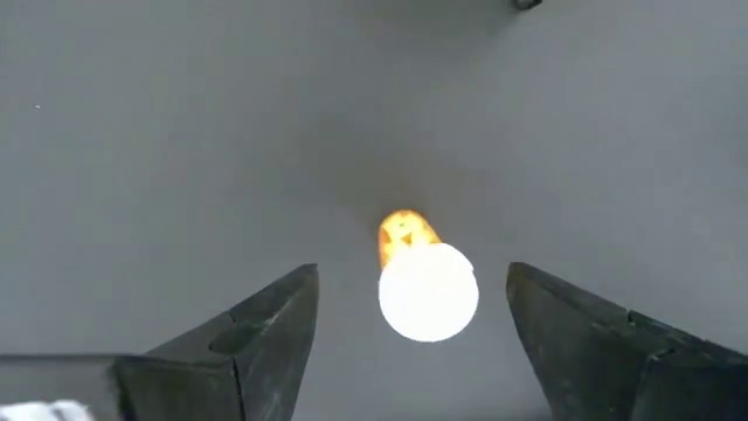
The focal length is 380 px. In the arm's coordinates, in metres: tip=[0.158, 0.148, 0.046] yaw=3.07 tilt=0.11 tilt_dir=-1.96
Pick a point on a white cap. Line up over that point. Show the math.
White cap: pixel (427, 287)
Where the gripper would land: (411, 277)
Gap right in the image ≈ 0.003 m
Gap up in the image ≈ -0.001 m
Image right, in the arm's axes = (cos(yaw), sin(yaw)) = (cos(3.07), sin(3.07)) = (-0.997, 0.072)
Image up, in the arm's axes = (-sin(yaw), cos(yaw)) = (-0.072, -0.997)
Move = gap right * image right + gap up * image up = 0.003 * (-0.997, 0.072) + (-0.001) * (-0.072, -0.997) = (-0.003, 0.001) m
Target = tip + move = (0.158, 0.148) + (-0.003, 0.001) = (0.155, 0.149) m
Distance to move = sqrt((-0.003)^2 + 0.001^2) = 0.003 m
Lined up before moving (within 0.02 m)? 0.003 < 0.02, so yes
